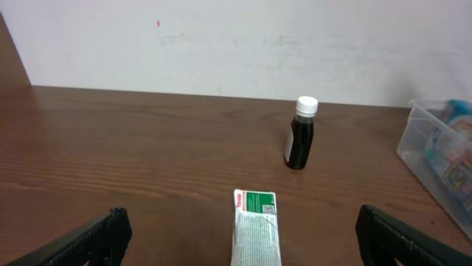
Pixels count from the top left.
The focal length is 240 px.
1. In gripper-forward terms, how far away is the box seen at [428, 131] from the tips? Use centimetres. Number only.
26.5
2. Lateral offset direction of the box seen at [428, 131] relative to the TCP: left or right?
right
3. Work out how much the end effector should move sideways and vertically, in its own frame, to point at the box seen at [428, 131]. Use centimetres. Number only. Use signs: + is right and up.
(30.0, -8.9)
